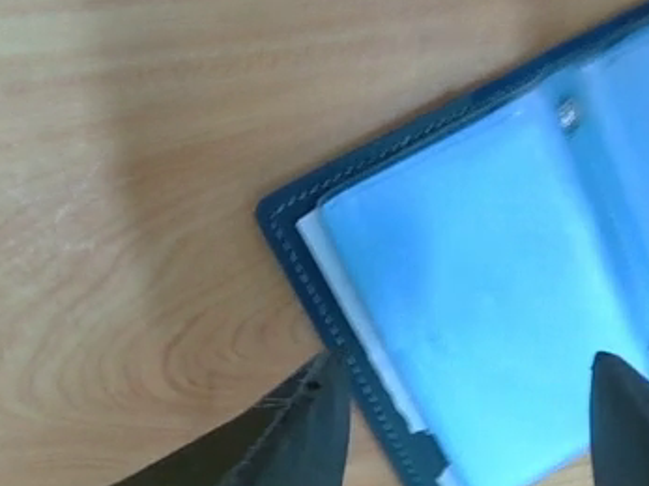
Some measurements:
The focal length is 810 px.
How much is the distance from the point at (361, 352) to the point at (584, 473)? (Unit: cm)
8.1 centimetres.
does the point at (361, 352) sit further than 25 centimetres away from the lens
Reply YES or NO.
NO.
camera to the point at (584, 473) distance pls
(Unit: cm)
22.2 centimetres.
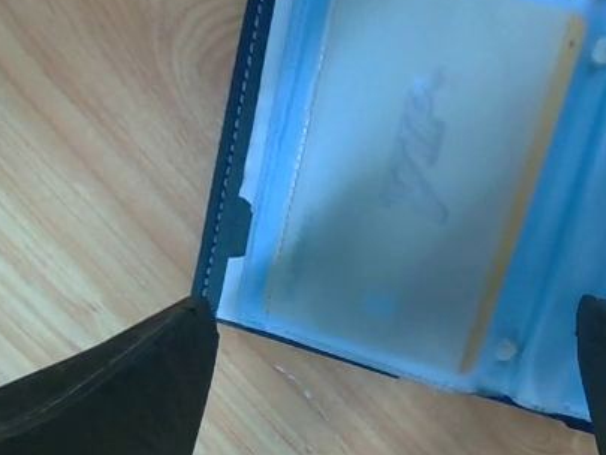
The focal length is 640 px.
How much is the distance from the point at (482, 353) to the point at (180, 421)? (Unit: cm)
7.1 centimetres.
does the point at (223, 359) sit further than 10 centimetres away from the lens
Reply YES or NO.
YES.
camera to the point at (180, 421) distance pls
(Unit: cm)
12.9 centimetres.
